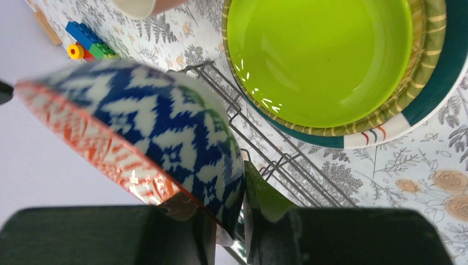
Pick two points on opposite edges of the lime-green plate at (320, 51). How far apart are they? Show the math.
Real size ≈ 14.8 cm
Edges: (232, 63), (407, 63)
Apparent size = 407 − 232 = 175 px
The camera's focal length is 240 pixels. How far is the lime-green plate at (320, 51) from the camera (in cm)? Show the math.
Depth = focal length × real size ÷ apparent size = 240 × 14.8 ÷ 175 = 20.3 cm
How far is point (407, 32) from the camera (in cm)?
15.1
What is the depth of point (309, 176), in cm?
35.3
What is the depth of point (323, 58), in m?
0.204
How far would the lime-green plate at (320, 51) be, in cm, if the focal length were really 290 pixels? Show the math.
Depth = focal length × real size ÷ apparent size = 290 × 14.8 ÷ 175 = 24.5 cm
